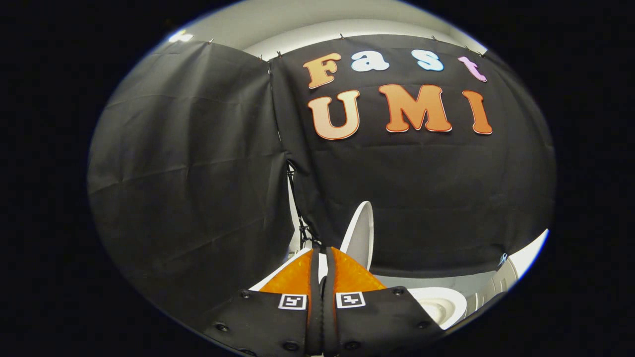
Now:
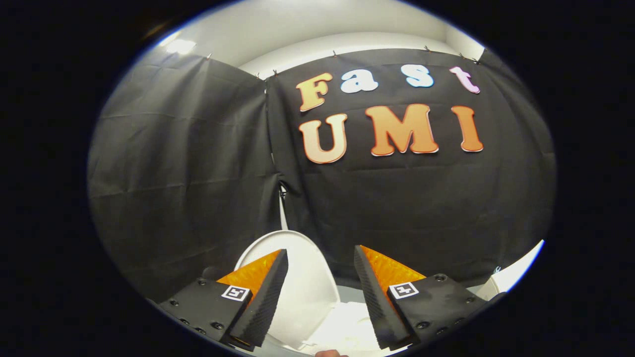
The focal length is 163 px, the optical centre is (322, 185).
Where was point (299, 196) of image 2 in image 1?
[308, 175]
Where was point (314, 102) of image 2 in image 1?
[323, 80]
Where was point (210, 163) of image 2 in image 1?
[214, 142]
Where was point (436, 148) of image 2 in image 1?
[450, 128]
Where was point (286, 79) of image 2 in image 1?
[291, 59]
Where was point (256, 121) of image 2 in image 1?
[261, 100]
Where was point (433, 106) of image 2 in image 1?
[445, 89]
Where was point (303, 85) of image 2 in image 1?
[310, 64]
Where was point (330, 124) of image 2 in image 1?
[341, 100]
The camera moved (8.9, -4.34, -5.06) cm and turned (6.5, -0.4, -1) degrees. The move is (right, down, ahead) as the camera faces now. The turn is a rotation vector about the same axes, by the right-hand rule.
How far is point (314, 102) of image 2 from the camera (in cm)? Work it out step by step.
Same point in image 1: (323, 80)
Lens distortion: too large to triangulate
Estimated depth: about 111.5 cm
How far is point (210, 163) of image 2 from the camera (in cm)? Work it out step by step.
Same point in image 1: (214, 142)
Lens distortion: too large to triangulate
Estimated depth: about 78.8 cm
